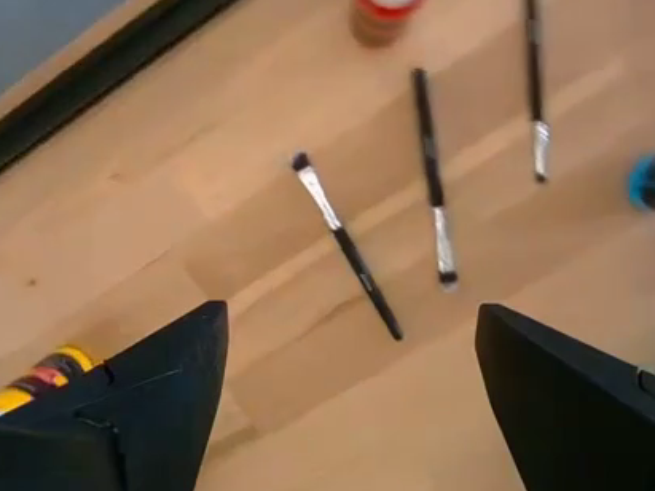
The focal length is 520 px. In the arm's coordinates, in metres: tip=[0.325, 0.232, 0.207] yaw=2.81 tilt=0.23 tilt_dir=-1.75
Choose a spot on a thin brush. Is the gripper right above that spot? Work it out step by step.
Thin brush: pixel (300, 164)
Going straight down, the gripper lands at: (333, 224)
Error right in the image ~ -0.020 m
Error up in the image ~ 0.036 m
Image right, in the arm's axes = (cos(yaw), sin(yaw)) = (cos(2.81), sin(2.81)) = (-0.946, 0.326)
Image up, in the arm's axes = (-sin(yaw), cos(yaw)) = (-0.326, -0.946)
Move = error right * image right + error up * image up = -0.020 * (-0.946, 0.326) + 0.036 * (-0.326, -0.946) = (0.007, -0.041) m
Goal = tip + move = (0.325, 0.232) + (0.007, -0.041) = (0.332, 0.191) m
Length of the move = sqrt(0.007**2 + (-0.041)**2) = 0.042 m
Lined up (within 0.02 m)? 0.042 >= 0.02, so no
